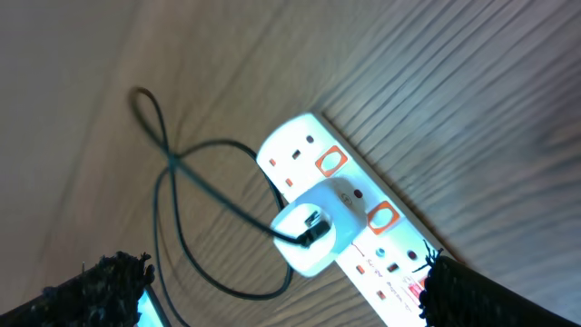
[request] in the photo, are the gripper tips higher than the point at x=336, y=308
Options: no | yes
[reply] yes
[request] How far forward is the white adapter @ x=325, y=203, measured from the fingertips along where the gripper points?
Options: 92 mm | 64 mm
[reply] 92 mm
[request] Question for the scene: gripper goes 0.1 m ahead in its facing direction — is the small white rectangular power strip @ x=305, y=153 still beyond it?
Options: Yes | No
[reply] Yes
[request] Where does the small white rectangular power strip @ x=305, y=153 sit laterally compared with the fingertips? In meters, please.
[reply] 0.013 m to the right.
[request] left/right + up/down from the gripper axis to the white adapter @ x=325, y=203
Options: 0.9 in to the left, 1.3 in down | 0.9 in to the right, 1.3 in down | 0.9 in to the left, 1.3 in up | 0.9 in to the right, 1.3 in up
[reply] 0.9 in to the right, 1.3 in down
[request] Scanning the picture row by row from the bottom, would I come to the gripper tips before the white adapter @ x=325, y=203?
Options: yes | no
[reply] yes
